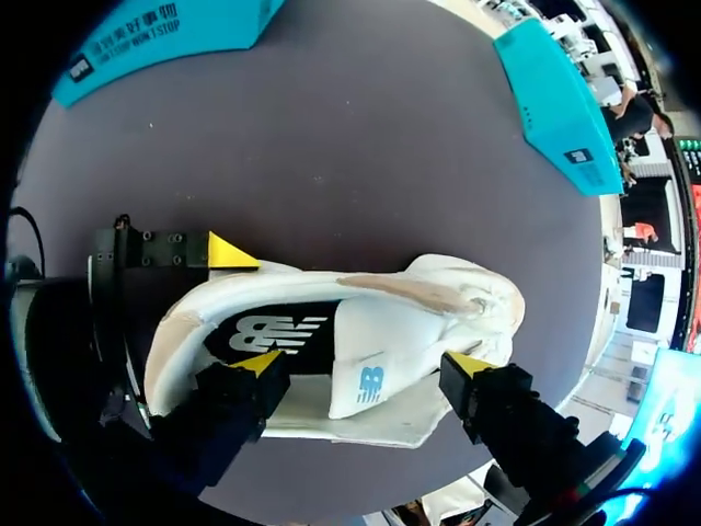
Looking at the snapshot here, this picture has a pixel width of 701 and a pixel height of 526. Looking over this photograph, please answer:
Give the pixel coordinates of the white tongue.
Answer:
(367, 367)

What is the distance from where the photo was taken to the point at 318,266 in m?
0.177

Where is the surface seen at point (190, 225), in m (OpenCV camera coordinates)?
(-0.135, -0.034, 0.138)

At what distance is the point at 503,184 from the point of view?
0.247 meters

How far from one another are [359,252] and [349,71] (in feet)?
0.615

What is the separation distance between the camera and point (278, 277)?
9.1 centimetres

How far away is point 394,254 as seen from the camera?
0.198 m

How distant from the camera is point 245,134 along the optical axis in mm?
147

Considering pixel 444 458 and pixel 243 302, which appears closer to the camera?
pixel 243 302

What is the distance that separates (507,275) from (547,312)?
16.8 centimetres

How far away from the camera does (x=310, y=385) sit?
13.3 centimetres

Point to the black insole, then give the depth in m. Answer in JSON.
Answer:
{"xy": [268, 332], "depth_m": 0.126}

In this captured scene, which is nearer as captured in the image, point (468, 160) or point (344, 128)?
point (344, 128)

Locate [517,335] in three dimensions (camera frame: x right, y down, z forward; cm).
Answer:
(22.6, 9.8, 28.0)

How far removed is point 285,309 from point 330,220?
82mm

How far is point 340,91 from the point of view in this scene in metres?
0.169

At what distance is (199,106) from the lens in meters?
0.126

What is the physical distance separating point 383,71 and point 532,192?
10.81 inches
